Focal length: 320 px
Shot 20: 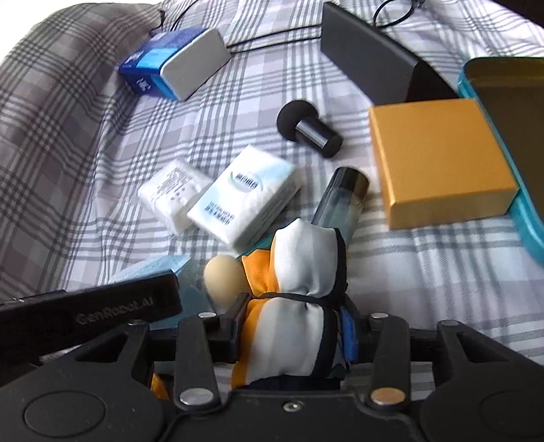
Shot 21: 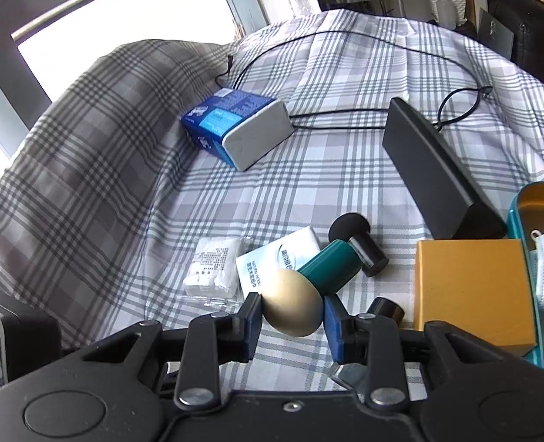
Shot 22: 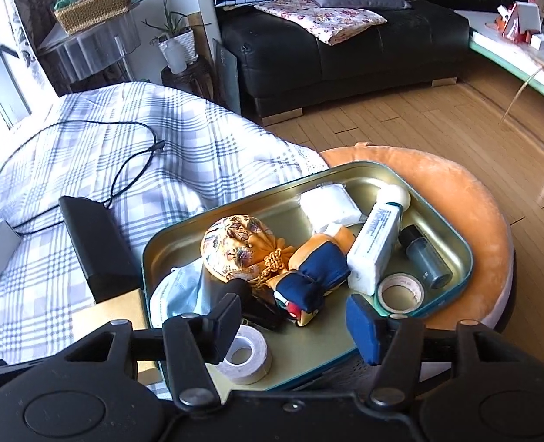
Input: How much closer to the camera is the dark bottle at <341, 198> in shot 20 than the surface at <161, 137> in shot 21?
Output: 10.8 inches
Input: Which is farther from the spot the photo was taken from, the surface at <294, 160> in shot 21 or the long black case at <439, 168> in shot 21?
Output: The surface at <294, 160> in shot 21
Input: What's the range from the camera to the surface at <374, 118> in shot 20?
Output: 8.4 inches
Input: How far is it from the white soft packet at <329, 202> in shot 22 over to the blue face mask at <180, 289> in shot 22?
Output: 7.2 inches
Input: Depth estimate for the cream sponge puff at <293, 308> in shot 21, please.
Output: 5.2 inches
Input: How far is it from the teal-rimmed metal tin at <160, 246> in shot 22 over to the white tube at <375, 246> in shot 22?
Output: 9.0 inches
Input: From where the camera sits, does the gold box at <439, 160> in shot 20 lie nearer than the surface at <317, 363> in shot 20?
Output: No
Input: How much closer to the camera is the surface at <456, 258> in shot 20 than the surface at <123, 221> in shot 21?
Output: 9.0 inches
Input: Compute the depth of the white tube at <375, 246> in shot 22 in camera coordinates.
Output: 10.8 inches
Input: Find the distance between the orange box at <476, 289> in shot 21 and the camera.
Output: 7.3 inches
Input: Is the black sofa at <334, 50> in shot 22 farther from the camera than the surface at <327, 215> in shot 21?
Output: Yes
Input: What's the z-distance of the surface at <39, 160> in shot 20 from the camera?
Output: 12.5 inches
